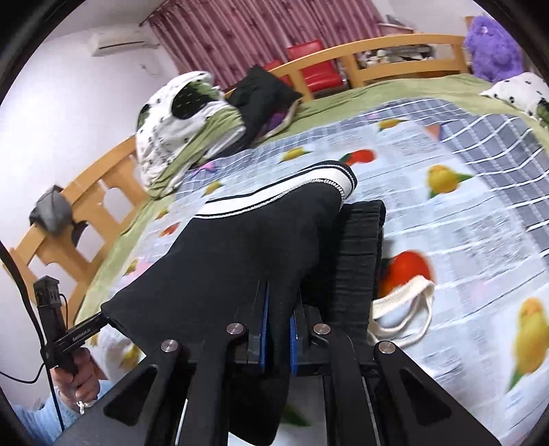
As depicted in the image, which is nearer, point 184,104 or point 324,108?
point 184,104

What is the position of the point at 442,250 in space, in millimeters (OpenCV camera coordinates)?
(165, 17, 166)

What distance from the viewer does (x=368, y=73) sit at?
2.398 feet

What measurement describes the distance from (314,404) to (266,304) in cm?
11.5

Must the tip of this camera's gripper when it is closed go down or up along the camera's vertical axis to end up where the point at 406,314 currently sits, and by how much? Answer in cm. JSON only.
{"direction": "down", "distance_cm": 2.9}

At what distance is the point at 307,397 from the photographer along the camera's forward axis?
0.134 meters

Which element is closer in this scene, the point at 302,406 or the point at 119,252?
the point at 302,406

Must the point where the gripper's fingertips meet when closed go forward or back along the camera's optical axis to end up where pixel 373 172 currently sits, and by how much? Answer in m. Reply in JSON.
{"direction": "forward", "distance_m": 0.176}

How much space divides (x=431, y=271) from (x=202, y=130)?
795mm

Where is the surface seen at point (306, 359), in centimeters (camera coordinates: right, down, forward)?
(1.0, 4.3, 6.3)

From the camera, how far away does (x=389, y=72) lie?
69.4cm

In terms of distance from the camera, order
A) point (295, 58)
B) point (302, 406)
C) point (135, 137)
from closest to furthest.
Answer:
point (302, 406)
point (135, 137)
point (295, 58)

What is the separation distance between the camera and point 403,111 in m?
0.408

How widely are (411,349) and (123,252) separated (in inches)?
33.80

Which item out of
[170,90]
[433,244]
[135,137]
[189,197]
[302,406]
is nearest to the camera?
[302,406]

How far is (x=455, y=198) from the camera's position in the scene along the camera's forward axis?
194 mm

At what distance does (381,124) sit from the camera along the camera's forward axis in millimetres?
397

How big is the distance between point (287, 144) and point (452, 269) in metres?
0.524

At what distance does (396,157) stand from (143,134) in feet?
3.397

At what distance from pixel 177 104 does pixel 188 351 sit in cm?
87.8

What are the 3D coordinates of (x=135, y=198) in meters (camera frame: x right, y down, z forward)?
(-0.756, -0.186, 0.922)

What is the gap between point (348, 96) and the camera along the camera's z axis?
0.721 meters

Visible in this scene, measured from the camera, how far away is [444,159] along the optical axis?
0.247m

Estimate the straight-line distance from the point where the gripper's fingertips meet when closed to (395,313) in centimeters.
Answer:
9.9

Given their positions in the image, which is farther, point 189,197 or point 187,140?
point 187,140

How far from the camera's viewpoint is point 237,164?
642 mm

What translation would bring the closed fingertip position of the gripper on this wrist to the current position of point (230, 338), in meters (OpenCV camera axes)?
(-0.019, 0.002, -0.060)
